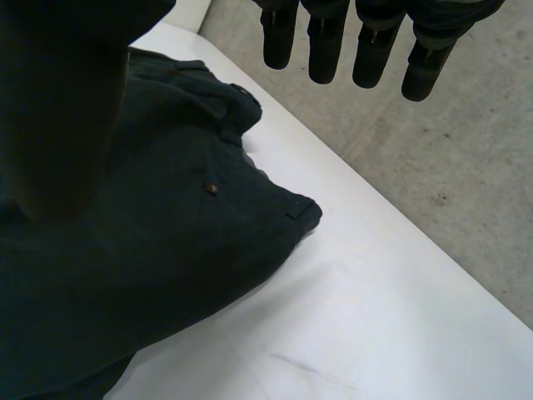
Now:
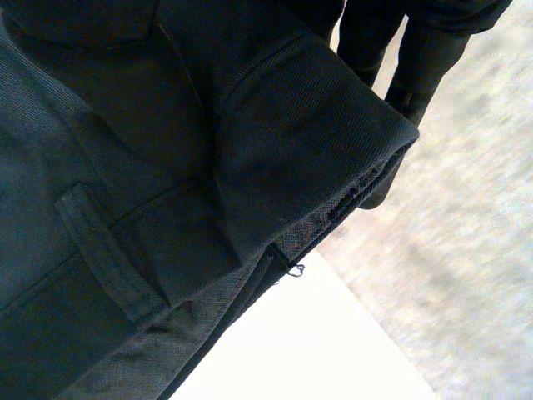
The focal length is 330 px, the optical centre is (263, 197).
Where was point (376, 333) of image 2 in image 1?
[498, 305]
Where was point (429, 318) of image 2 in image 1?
out of view
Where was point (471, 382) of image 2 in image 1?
out of view
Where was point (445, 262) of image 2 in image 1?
out of view
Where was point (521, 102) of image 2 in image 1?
out of view
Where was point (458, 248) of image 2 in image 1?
out of view
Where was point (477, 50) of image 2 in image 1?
out of view
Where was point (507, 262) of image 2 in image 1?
out of view
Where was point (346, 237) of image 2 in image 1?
[451, 206]
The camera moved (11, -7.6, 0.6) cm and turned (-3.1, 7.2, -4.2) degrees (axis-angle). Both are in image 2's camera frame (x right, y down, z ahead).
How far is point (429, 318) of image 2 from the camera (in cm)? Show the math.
Same point in image 1: out of view, so can't triangulate
Depth by eye ≈ 59.6 cm
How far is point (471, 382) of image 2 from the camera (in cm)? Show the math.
Same point in image 1: out of view, so can't triangulate
Depth by eye ≈ 57.5 cm
